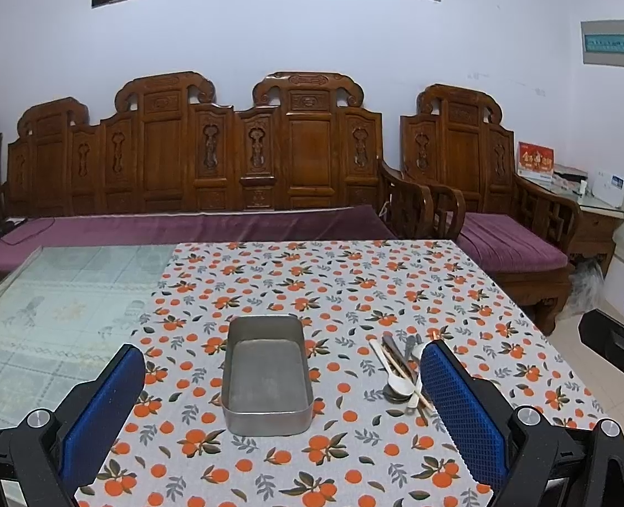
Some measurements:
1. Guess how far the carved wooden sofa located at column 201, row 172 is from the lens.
1.50m
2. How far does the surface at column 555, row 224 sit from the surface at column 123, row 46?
2.27m
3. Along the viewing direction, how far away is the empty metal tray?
0.51m
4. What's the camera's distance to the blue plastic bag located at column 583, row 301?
not in view
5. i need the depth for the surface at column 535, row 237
1.33m
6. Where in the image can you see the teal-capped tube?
not in the image
